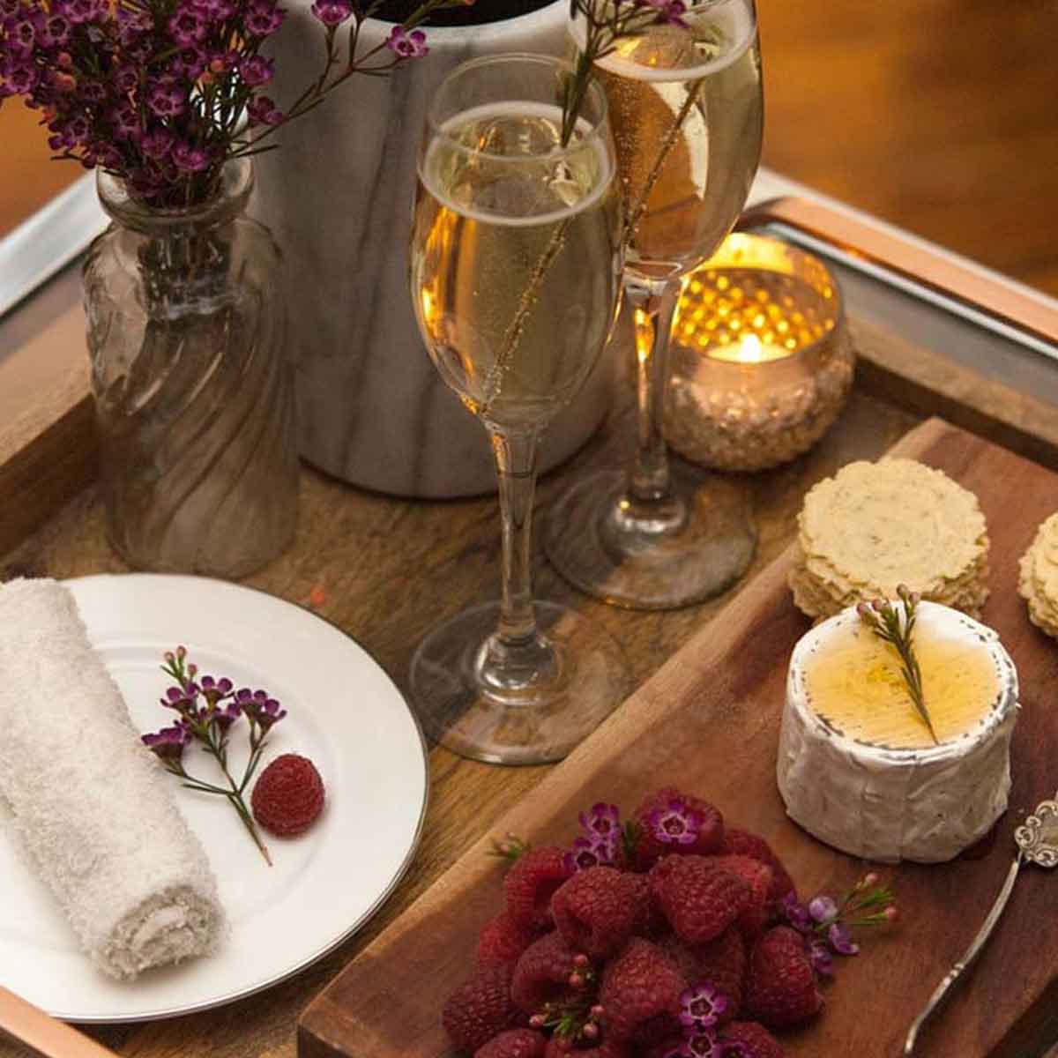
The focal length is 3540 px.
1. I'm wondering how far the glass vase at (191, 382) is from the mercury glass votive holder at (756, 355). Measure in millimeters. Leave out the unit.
198
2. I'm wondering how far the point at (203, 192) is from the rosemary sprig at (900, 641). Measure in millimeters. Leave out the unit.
244
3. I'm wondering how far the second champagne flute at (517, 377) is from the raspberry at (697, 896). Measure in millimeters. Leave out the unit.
154
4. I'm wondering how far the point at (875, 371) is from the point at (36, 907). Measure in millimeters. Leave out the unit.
353
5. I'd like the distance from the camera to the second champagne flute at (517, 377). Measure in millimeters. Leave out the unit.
976
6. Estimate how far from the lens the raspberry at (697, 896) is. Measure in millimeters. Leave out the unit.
927
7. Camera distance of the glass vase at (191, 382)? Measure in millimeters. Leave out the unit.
1090
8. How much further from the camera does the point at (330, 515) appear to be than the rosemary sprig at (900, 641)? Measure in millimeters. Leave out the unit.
172
